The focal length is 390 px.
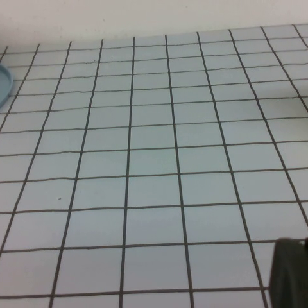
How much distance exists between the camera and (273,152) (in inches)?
15.38

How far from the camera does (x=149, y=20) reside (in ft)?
1.998

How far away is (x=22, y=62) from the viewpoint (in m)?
0.574

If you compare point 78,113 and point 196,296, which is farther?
point 78,113

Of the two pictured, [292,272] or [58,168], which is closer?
[292,272]

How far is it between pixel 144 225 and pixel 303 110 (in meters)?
0.237

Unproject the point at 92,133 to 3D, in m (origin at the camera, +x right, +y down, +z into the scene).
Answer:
(-0.069, -0.023, 0.432)

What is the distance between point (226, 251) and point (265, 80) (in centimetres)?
27.1

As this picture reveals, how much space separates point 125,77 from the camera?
527 millimetres

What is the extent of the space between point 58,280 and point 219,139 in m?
0.217

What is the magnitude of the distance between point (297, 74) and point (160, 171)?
247mm

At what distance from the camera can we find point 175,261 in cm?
29.9

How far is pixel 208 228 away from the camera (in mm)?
321

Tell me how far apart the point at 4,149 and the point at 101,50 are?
0.806 ft

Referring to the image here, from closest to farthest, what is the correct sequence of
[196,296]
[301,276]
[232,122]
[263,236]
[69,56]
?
[301,276] → [196,296] → [263,236] → [232,122] → [69,56]

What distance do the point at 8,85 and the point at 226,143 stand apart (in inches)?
11.92

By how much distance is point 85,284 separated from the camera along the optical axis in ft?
0.940

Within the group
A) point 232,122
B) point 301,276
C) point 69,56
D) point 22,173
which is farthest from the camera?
point 69,56

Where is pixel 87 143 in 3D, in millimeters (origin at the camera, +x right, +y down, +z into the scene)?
(-72, -12, 418)

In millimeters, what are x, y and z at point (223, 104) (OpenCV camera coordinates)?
(82, -58, 460)

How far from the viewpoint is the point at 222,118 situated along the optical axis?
44.0 centimetres

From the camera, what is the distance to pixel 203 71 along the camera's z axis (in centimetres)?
52.5

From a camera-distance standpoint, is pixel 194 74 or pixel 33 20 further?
pixel 33 20
